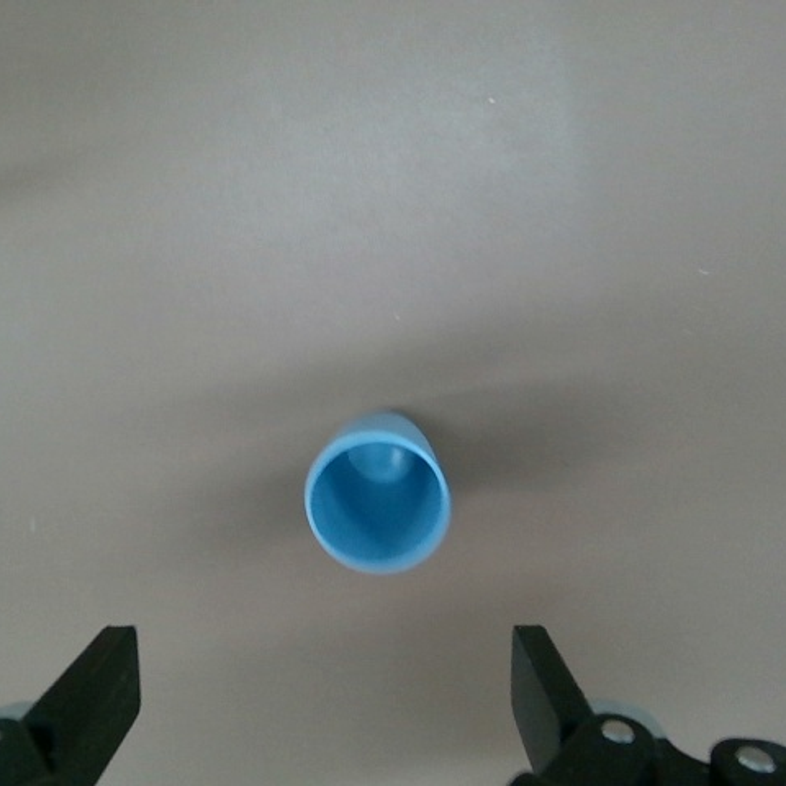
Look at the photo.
TCP lateral offset to the blue cup: 0.6 inches right
fingertips to the blue cup along approach axis: 10.9 inches
